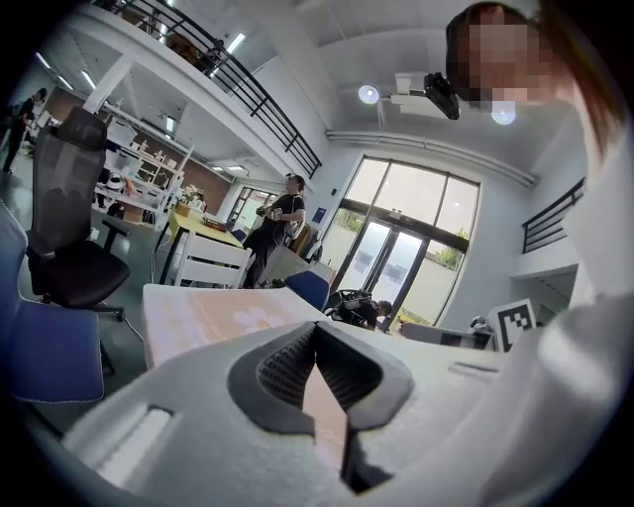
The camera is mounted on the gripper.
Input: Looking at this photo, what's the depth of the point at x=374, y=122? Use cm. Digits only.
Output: 380
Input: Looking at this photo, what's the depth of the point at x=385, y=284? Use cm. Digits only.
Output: 334
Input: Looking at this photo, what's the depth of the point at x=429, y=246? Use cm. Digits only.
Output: 308
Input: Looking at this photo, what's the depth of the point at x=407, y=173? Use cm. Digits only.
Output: 365
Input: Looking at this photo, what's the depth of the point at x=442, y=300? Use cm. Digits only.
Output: 268
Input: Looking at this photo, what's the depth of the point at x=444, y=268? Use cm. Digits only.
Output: 282
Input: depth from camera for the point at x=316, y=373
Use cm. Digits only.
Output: 34
